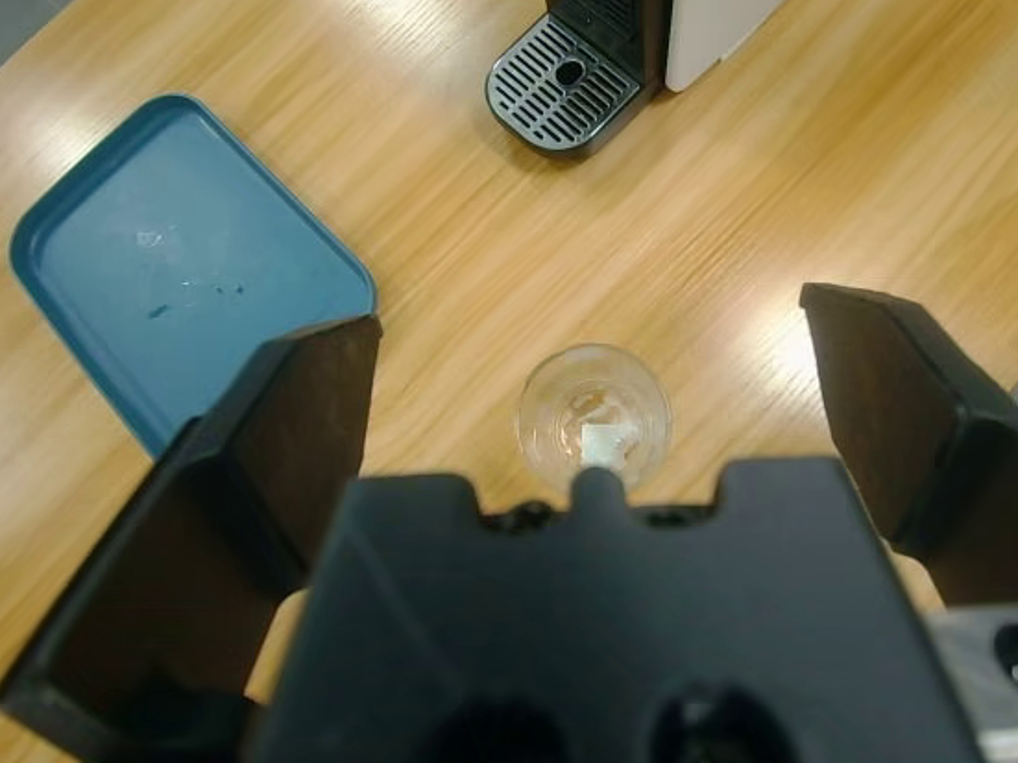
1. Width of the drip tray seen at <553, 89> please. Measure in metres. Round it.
0.08 m.
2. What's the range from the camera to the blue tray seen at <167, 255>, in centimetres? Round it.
37 cm.
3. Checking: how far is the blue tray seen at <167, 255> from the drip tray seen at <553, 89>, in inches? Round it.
11 in.
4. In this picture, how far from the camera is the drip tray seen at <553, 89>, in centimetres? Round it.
35 cm.
